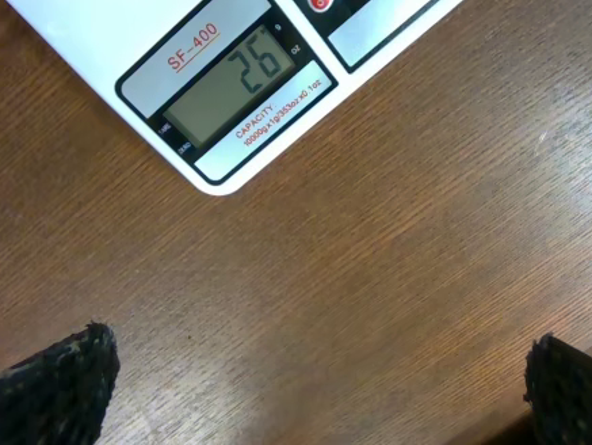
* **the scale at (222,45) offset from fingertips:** left by 1.6 in, then up by 2.1 in, then forward by 4.1 in
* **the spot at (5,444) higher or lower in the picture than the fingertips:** lower
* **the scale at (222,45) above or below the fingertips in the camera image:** above
